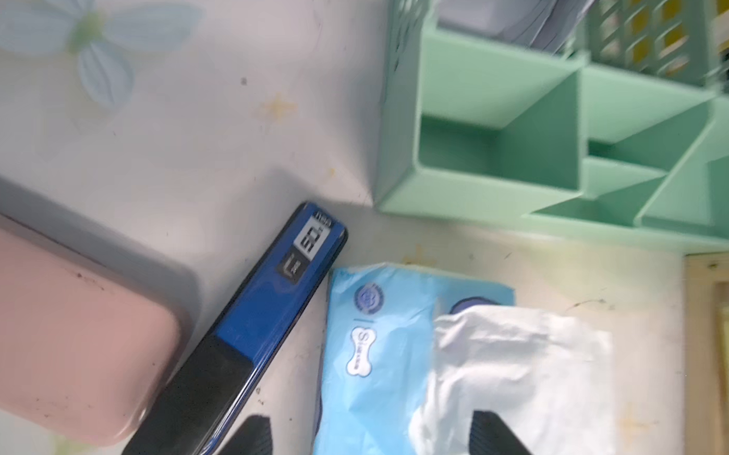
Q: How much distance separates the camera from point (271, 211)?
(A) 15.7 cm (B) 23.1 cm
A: (B) 23.1 cm
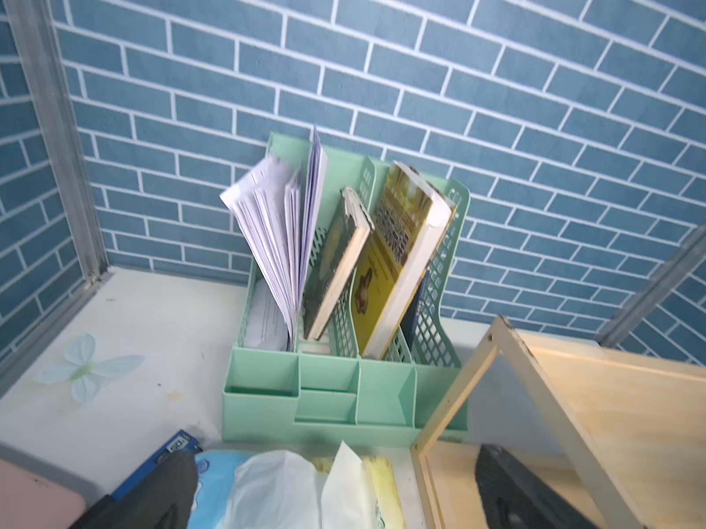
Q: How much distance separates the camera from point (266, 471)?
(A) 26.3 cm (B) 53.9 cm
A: (A) 26.3 cm
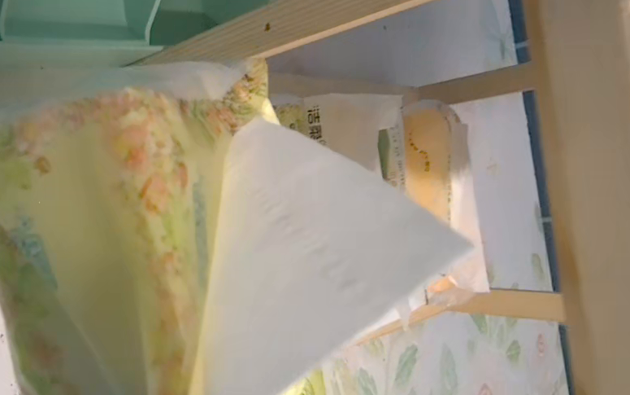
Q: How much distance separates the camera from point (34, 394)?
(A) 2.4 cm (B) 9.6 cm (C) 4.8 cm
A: (B) 9.6 cm
